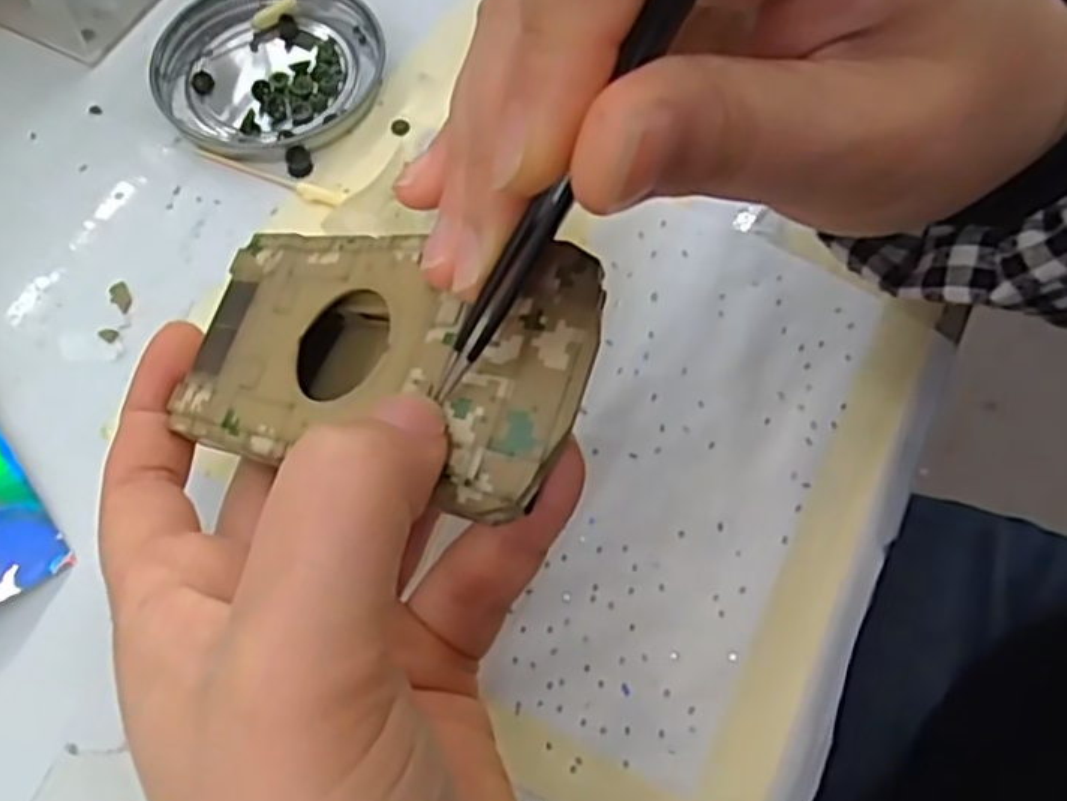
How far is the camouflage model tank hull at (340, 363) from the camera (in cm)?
17.1
